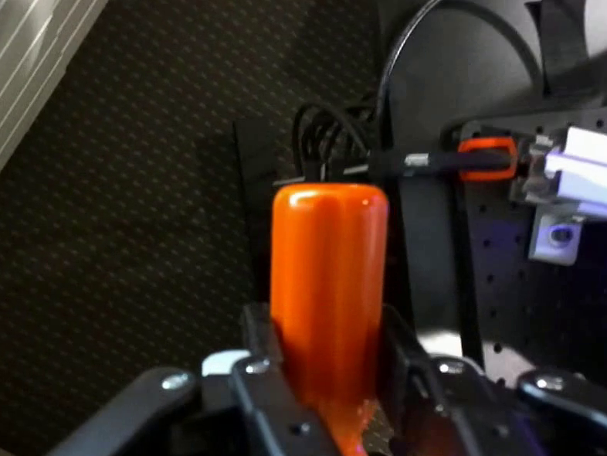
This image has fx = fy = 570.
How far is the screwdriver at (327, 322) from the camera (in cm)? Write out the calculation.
Physical span ≈ 2.8 cm
Opposite edges: (272, 319), (380, 325)
Apparent span = √((380 - 272)² + (325 - 319)²) = 108 px
Depth = focal length × physical span / apparent span = 570 × 2.8 / 108 = 14.8 cm
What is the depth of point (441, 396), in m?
0.116
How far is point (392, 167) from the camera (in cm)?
41.1
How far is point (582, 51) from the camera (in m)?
0.436
